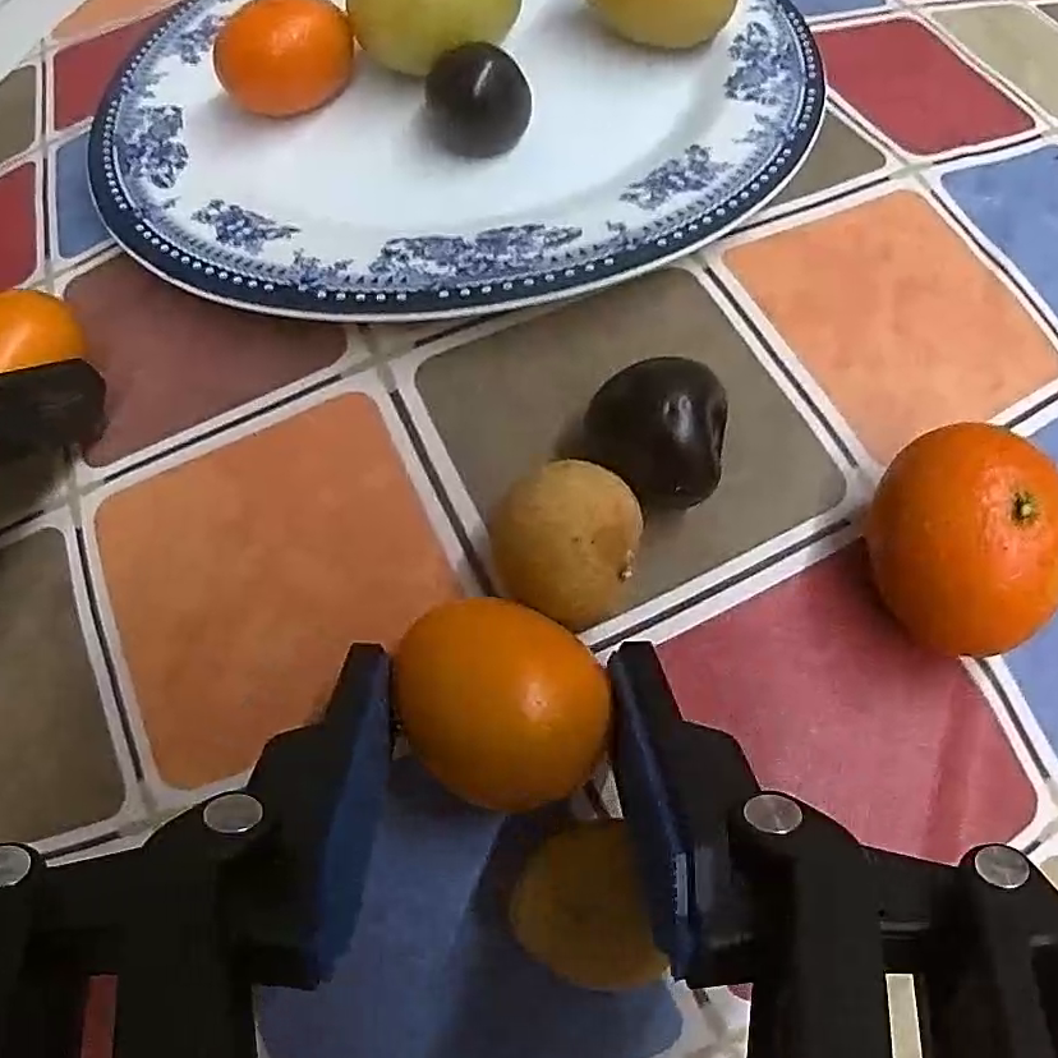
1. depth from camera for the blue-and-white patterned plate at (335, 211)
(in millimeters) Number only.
187
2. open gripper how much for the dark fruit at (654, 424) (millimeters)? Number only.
25
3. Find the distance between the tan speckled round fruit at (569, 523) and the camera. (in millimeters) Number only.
123
